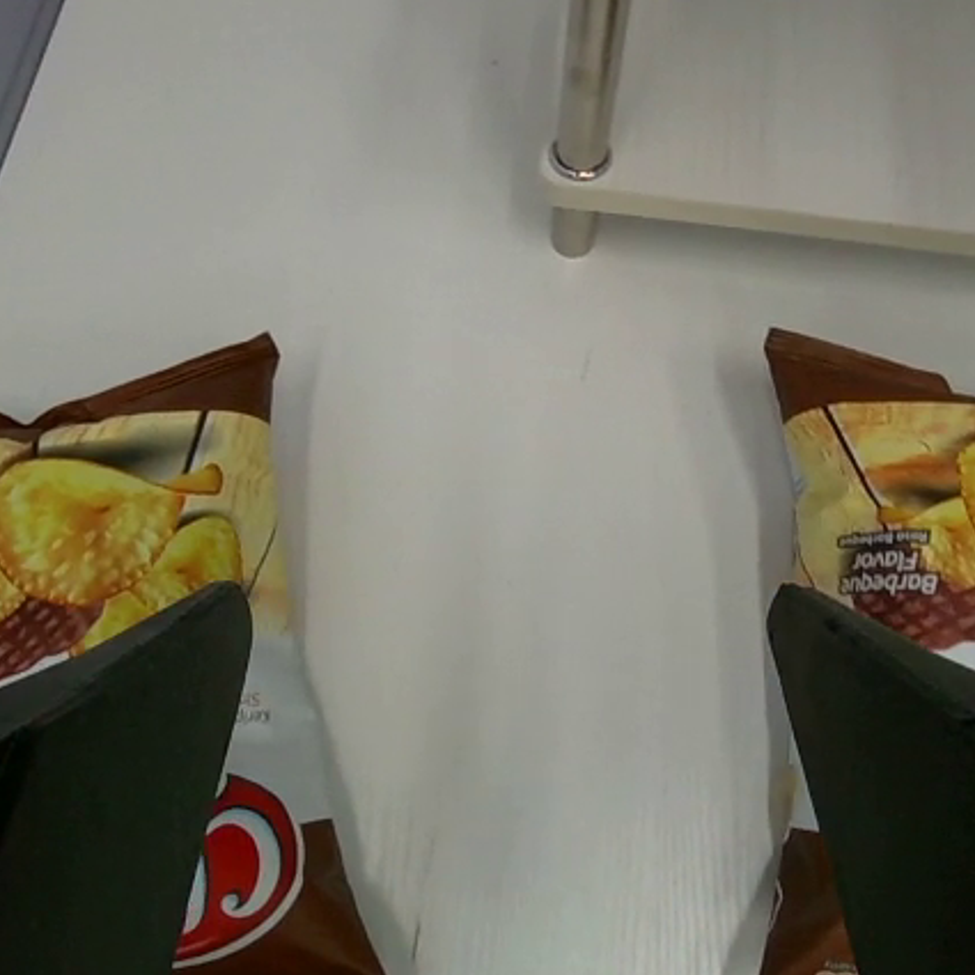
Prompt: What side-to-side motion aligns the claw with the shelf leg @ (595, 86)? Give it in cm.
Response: right: 2.8 centimetres

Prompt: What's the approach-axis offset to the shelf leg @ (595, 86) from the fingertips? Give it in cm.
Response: ~29.6 centimetres

